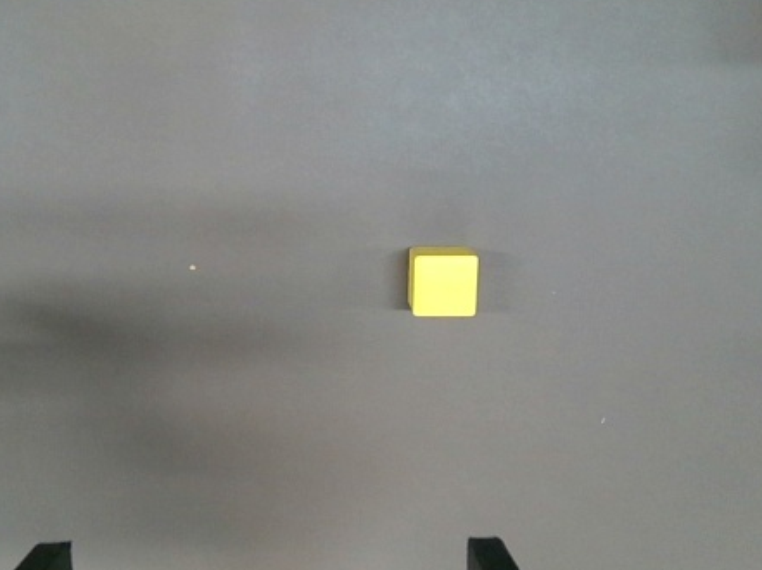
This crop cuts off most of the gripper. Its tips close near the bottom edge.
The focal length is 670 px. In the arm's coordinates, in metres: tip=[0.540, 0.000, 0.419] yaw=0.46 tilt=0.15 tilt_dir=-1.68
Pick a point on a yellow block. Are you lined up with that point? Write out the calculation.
Yellow block: at (443, 284)
Going straight down, the gripper lands at: (336, 261)
Error right in the picture: about 0.085 m
Error up in the picture: about -0.010 m
Picture right, in the arm's axes = (cos(yaw), sin(yaw)) = (cos(0.46), sin(0.46)) = (0.896, 0.444)
Picture up, in the arm's axes = (-sin(yaw), cos(yaw)) = (-0.444, 0.896)
Move = error right * picture right + error up * picture up = 0.085 * (0.896, 0.444) + (-0.010) * (-0.444, 0.896) = (0.081, 0.029) m
Target = tip + move = (0.540, 0.000) + (0.081, 0.029) = (0.621, 0.029) m
Length of the move = sqrt(0.081^2 + 0.029^2) = 0.086 m
Lined up (within 0.02 m)? 0.086 >= 0.02, so no
